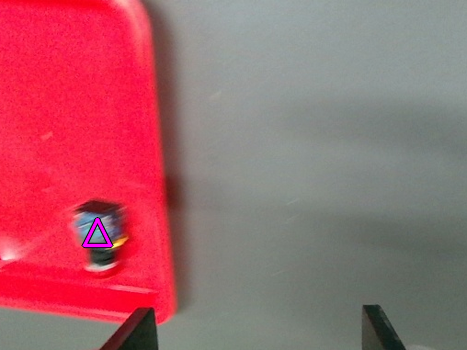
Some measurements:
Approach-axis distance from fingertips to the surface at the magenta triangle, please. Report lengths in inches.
About 6.8 inches, forward only.
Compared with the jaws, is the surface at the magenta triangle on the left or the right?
Hmm, left.
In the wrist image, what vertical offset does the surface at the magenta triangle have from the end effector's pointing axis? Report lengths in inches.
Just 0.4 inches up.
